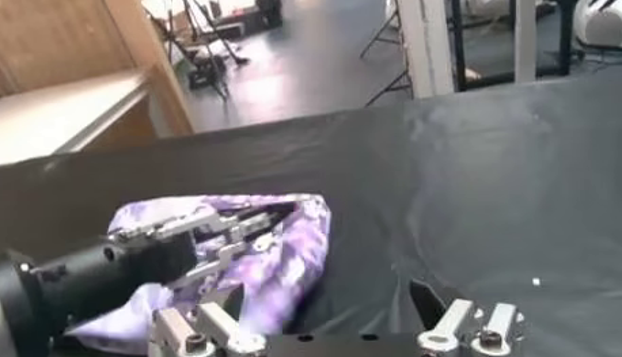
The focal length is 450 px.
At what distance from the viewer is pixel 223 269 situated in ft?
1.208

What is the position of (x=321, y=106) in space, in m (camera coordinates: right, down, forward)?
(0.066, -0.463, 2.896)

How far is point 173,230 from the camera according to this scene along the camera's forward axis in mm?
333

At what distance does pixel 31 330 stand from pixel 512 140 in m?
0.496

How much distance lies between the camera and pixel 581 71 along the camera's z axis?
91.05 inches

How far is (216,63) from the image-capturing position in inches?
166.97

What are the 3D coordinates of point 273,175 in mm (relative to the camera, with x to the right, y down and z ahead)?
(-49, -3, 593)

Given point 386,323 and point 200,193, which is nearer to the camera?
point 386,323

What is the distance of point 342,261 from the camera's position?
0.425 m

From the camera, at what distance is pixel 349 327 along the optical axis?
0.359 metres

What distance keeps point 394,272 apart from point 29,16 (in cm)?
169.0

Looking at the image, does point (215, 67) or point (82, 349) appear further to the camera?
point (215, 67)

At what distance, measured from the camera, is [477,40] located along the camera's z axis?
3169mm

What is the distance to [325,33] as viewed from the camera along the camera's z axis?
4.353m

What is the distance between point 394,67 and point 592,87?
2653 mm

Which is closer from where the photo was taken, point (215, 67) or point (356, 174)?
point (356, 174)

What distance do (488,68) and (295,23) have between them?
2801 millimetres

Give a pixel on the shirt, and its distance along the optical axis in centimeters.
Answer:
(279,249), 39.0 centimeters
